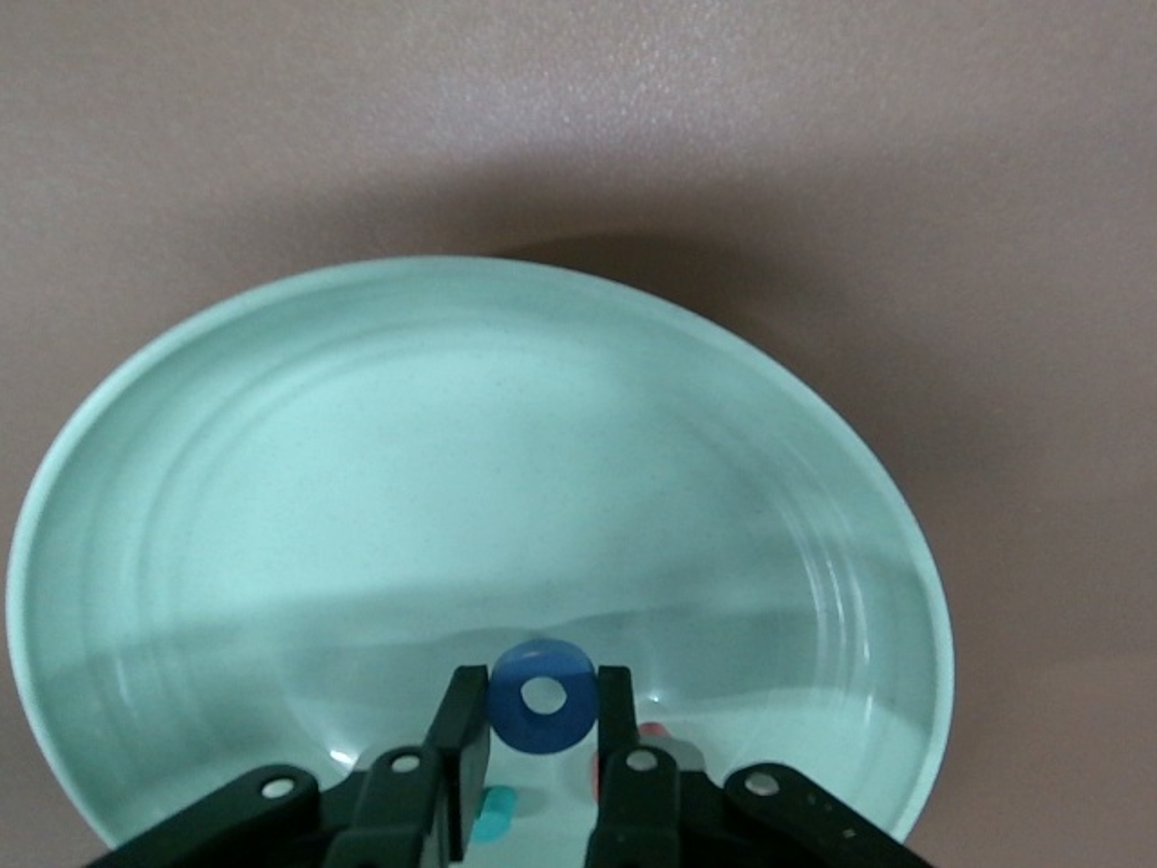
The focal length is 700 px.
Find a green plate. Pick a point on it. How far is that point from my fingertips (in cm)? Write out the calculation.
Where the fingertips would meet: at (540, 707), depth ≈ 16.4 cm
Green plate: at (375, 474), depth ≈ 15.0 cm
Forward = object depth - fingertip depth = 15.0 - 16.4 = -1.4 cm
Right of the fingertips ≈ -3.4 cm
Down from the fingertips ≈ -5.5 cm
Distance = √(forward² + right² + down²) = √((-1.4)² + (-3.4)² + (-5.5)²) = 6.6 cm
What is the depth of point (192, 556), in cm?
15.5
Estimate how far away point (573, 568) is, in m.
0.157
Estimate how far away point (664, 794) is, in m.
0.108
